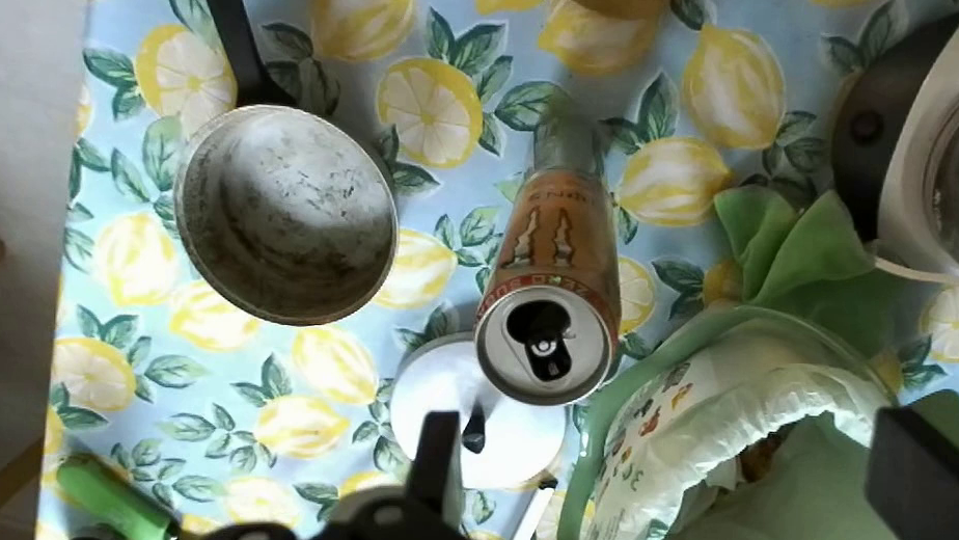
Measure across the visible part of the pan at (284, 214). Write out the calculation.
Real span ≈ 12.3 cm
Opposite edges: (175, 216), (311, 113)
Apparent span = √((311 − 175)² + (216 − 113)²) = 171 px
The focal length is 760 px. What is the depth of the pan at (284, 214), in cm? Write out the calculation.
Distance from the camera = focal length × real span ÷ apparent span = 760 × 12.3 ÷ 171 = 54.7 cm
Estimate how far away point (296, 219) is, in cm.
60.0
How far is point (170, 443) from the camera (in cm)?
71.8
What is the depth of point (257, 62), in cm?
50.5
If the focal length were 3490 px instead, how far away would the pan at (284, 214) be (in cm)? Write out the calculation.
Distance from the camera = focal length × real span ÷ apparent span = 3490 × 12.3 ÷ 171 = 251.0 cm
